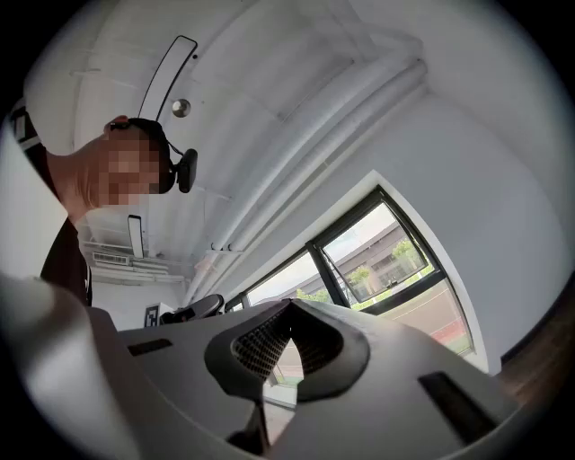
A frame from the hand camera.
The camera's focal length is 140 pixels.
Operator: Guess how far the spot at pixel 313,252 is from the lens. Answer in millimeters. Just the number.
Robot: 1416
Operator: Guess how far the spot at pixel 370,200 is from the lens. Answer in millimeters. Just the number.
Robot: 1125
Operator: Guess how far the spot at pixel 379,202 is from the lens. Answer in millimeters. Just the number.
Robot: 1097
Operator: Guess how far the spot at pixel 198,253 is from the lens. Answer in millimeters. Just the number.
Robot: 3154
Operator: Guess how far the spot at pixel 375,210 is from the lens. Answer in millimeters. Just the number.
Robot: 1196
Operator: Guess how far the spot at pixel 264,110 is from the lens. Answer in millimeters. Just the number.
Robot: 1436
